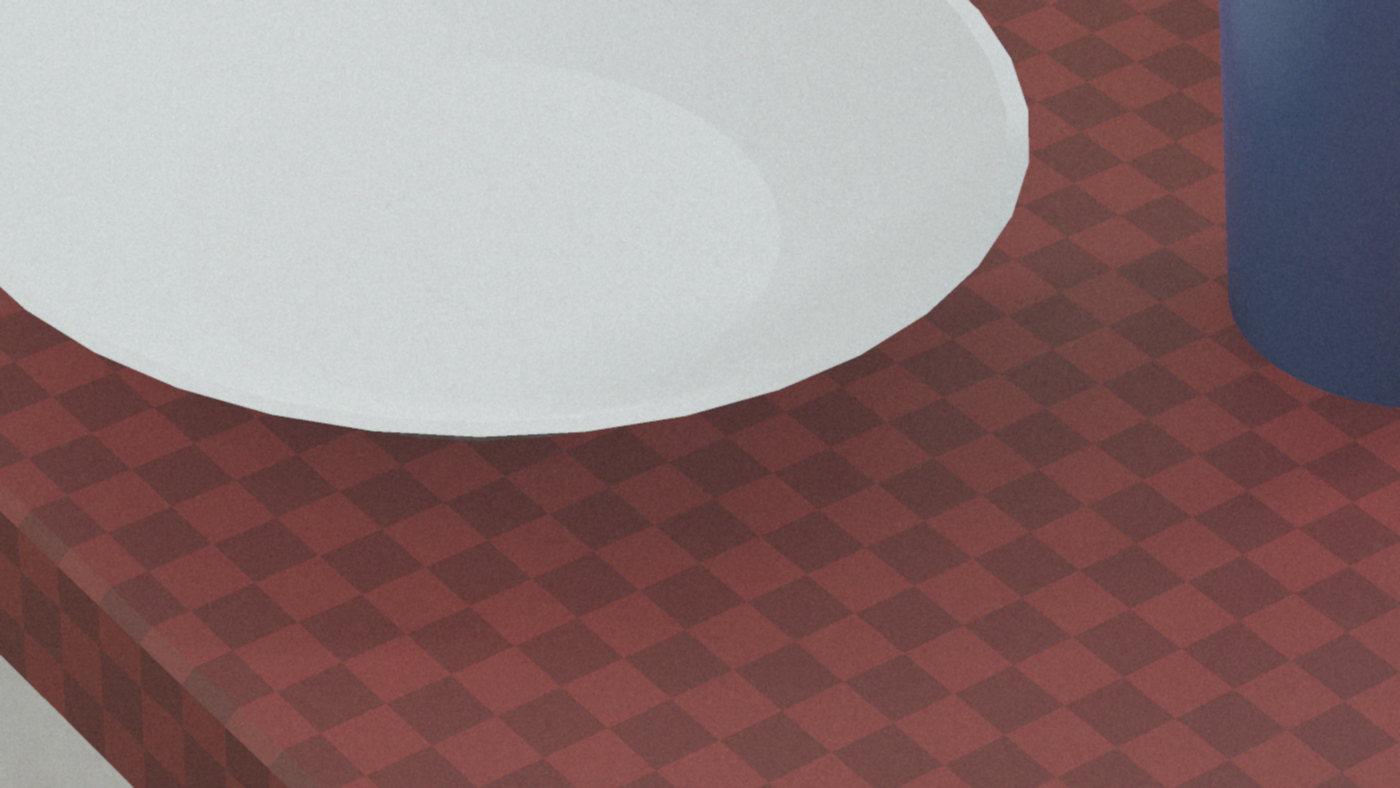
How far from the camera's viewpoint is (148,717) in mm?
631

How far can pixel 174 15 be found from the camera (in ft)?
2.356

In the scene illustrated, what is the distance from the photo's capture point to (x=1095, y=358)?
2.229 feet

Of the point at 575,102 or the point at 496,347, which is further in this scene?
the point at 575,102

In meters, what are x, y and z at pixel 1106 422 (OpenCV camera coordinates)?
(0.055, 0.004, 0.667)

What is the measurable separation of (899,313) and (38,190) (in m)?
0.123

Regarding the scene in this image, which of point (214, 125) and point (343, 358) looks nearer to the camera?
point (343, 358)

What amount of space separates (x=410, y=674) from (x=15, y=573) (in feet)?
0.207

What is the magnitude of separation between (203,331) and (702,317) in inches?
2.69

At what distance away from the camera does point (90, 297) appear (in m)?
0.656

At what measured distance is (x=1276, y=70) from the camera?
0.647 m

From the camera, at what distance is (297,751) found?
606mm

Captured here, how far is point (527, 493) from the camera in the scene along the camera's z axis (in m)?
0.650

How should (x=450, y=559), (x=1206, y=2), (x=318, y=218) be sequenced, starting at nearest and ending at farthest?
(x=450, y=559) → (x=318, y=218) → (x=1206, y=2)

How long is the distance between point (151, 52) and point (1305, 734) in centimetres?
20.5

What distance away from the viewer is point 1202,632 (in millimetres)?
631

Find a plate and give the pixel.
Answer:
(497, 196)

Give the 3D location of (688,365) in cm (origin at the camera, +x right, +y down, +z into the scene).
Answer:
(-0.2, -0.4, 66.5)
